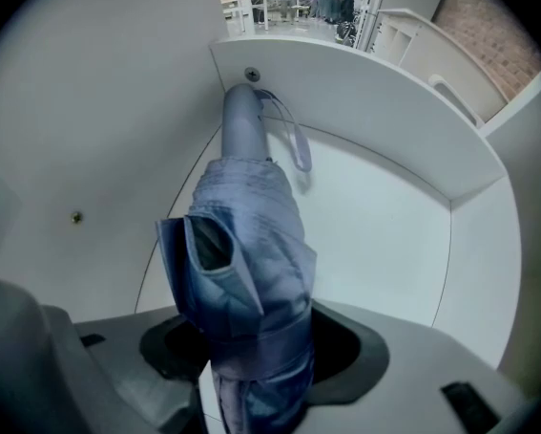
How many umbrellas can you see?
I can see one umbrella.
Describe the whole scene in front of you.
My grey gripper is at the bottom of the view, with a rolled-up item in blue fabric between its jaws. Around it are the smooth white panels of a shelf or box-like compartment, with a couple of screws visible. At the top, part of a cluttered room and a patch of brick-patterned surface can be seen.
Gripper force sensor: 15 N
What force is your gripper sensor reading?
My gripper force sensor reads 15 N.
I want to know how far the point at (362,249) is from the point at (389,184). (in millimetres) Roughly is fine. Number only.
72
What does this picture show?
It shows a folded blue umbrella with a wrist strap, seen from above at my gripper, with a white compartment behind it.
